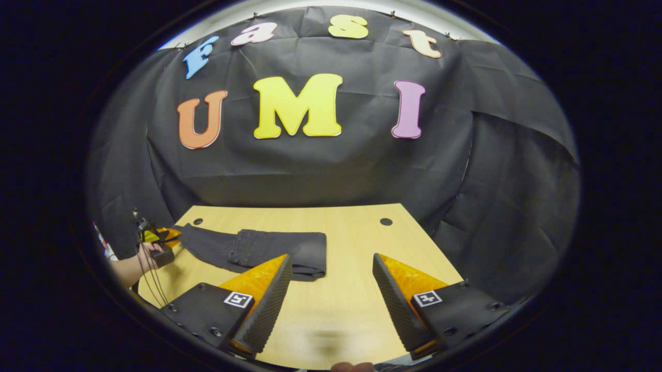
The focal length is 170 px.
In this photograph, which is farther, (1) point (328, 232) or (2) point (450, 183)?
(2) point (450, 183)

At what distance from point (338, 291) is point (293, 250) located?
20.1cm

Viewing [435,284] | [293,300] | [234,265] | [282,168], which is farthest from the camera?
[282,168]

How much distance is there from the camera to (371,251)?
532mm

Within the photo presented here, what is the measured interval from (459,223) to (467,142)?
59.8 centimetres

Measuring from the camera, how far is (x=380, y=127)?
26.04 inches

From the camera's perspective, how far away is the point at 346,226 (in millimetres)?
680

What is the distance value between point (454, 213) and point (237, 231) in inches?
49.24

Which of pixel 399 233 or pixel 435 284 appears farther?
pixel 399 233

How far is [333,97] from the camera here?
587 mm

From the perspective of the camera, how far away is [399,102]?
610 millimetres

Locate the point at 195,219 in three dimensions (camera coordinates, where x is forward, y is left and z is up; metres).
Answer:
(0.622, 0.701, -0.166)

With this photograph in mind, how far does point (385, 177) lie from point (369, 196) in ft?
0.454

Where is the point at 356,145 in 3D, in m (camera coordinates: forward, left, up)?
(0.694, -0.111, 0.230)

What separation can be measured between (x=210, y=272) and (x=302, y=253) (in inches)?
13.32

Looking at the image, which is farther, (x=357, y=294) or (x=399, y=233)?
(x=399, y=233)

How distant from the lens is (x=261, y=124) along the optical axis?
606 millimetres

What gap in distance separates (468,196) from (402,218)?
1.736 feet

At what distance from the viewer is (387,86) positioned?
57.3cm

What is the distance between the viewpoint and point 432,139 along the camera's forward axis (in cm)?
70.8

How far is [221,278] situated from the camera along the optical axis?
14.11 inches

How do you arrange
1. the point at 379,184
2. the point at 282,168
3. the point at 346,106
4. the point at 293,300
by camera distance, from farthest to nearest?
the point at 379,184 > the point at 282,168 > the point at 346,106 > the point at 293,300

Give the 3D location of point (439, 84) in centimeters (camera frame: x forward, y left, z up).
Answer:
(54.7, -57.2, 64.1)
